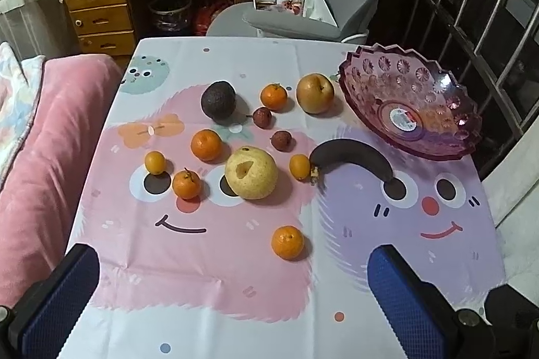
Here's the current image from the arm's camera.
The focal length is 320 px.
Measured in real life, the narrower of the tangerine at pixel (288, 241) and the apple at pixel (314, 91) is the tangerine.
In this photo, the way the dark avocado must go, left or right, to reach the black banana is right.
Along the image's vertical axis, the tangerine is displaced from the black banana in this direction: down.
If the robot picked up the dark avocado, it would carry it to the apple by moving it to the right in the frame.
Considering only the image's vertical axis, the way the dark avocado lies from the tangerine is up.
